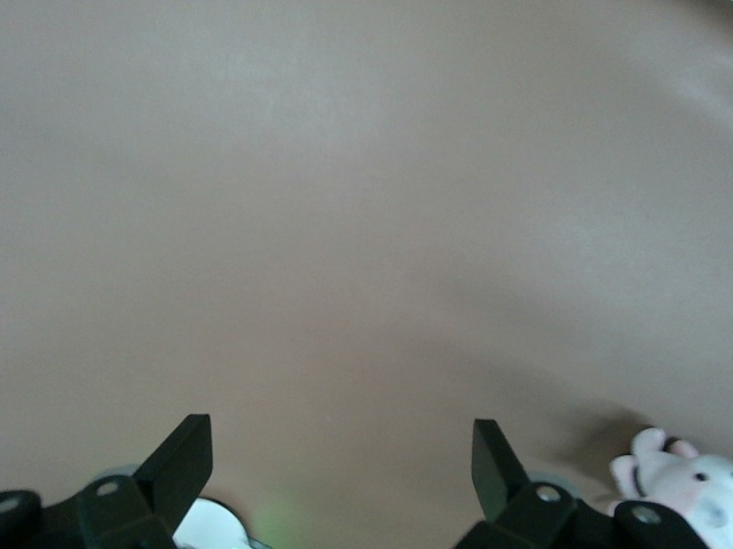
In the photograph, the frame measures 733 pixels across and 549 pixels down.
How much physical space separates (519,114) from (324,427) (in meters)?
0.494

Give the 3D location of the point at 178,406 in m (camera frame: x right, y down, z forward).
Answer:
(-0.283, 0.188, 0.653)

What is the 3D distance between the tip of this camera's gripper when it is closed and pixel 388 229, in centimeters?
43.1

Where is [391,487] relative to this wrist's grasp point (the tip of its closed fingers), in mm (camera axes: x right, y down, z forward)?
(42, 248, 493)

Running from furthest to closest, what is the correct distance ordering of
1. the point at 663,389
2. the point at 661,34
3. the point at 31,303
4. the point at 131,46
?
the point at 31,303 > the point at 663,389 > the point at 131,46 > the point at 661,34

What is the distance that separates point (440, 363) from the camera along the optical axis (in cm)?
60.9

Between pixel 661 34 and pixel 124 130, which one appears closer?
pixel 661 34

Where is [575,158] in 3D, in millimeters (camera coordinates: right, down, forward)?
(251, -148, 540)

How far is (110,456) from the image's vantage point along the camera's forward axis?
68.0cm

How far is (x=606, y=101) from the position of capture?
0.523 m

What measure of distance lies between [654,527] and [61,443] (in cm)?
82.2

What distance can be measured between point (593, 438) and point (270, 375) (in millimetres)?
463

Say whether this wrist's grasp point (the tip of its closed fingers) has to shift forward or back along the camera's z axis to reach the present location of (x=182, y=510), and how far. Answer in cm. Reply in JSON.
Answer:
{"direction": "back", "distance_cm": 3.2}

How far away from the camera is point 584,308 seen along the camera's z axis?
579mm

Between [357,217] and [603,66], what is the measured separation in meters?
0.340

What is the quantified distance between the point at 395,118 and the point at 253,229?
231mm

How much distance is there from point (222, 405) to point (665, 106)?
2.291ft

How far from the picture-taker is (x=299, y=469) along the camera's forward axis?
66.1 cm

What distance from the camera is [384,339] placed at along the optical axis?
607mm

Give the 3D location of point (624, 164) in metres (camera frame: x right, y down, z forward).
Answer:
(0.311, -0.141, 0.537)

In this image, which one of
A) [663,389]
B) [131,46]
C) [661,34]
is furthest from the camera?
[663,389]

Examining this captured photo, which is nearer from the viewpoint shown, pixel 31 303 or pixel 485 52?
pixel 485 52

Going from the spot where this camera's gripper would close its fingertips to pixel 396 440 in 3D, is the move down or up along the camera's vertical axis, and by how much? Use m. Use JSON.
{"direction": "down", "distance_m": 0.171}

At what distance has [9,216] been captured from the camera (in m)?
0.608

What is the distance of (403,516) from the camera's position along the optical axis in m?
0.666

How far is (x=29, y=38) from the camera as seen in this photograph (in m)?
0.555

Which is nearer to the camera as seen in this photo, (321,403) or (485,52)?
(485,52)
